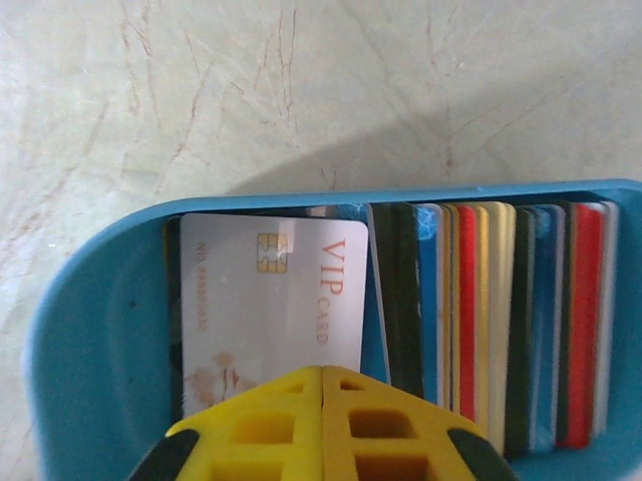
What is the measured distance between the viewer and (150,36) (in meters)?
0.117

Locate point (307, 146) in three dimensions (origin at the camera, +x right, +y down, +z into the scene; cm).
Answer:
(-0.3, -3.2, 13.3)

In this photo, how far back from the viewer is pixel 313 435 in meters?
0.062

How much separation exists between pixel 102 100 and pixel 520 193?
0.401 feet

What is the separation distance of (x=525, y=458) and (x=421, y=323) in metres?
0.067

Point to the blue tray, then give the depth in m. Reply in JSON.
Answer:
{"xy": [91, 351], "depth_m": 0.106}

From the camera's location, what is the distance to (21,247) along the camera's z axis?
0.116 m

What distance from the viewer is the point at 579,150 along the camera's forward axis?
0.161m

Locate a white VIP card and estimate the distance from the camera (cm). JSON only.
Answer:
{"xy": [272, 291], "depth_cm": 11.2}

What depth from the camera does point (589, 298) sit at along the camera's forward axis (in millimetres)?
131

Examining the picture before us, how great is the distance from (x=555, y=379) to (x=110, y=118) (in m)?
0.167

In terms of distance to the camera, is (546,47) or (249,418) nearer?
(249,418)

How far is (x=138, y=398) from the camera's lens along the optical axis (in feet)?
0.404

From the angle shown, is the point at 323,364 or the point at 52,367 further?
the point at 323,364

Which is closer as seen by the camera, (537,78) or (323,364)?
(323,364)

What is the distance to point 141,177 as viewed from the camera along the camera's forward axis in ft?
0.400

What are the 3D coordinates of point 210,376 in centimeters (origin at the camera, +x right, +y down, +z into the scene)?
(-3.2, 4.1, 11.8)

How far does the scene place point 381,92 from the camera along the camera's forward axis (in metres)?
0.137

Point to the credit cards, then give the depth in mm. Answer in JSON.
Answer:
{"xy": [482, 302], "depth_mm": 121}
